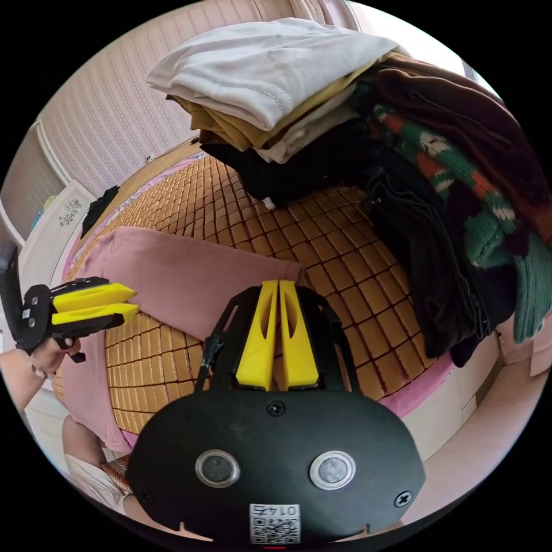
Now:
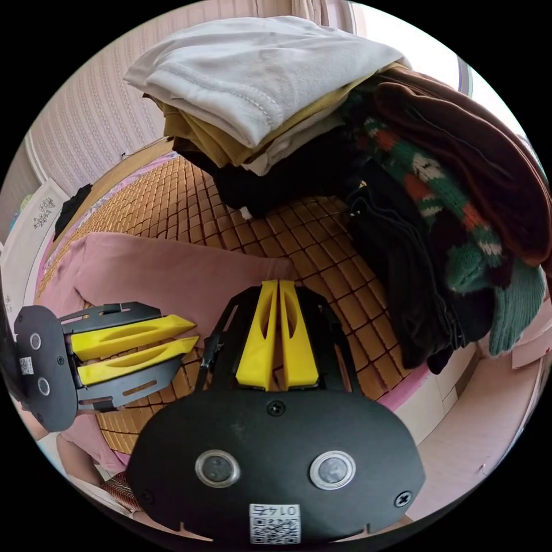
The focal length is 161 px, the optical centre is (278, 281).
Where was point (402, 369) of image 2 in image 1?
[424, 358]
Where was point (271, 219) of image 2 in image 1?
[293, 209]
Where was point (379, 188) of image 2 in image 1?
[396, 174]
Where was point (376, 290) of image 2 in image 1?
[398, 275]
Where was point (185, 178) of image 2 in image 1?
[211, 176]
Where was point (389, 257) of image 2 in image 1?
[410, 240]
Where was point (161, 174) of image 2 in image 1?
[188, 173]
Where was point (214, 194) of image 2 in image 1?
[239, 188]
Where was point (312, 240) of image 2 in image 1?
[333, 227]
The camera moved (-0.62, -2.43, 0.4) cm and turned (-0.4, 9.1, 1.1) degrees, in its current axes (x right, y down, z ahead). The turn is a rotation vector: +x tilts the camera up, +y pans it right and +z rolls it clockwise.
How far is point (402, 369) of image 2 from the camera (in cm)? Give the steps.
Match in image 1: (424, 358)
Lens distortion: too large to triangulate
Depth by eye ≈ 15.0 cm
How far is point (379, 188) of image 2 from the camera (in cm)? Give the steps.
Match in image 1: (396, 174)
Lens distortion: too large to triangulate
Depth by eye ≈ 15.6 cm
